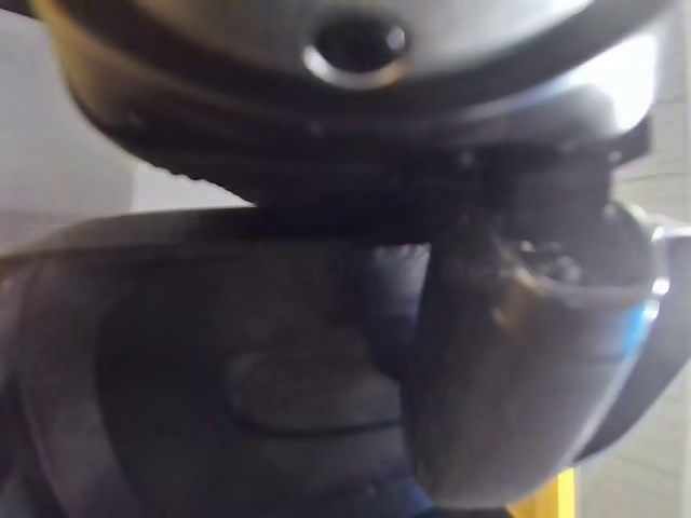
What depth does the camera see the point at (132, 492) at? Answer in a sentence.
The distance from the camera to the point at (132, 492) comes out to 6.6 centimeters.
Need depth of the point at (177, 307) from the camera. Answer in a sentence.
The range from the camera to the point at (177, 307) is 6.3 centimeters.
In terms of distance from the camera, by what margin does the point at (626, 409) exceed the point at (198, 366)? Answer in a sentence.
How much farther the point at (626, 409) is than the point at (198, 366) from the camera: 5.1 centimeters.
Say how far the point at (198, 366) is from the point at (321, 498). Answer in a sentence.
The point at (198, 366) and the point at (321, 498) sit about 4.2 centimeters from each other.
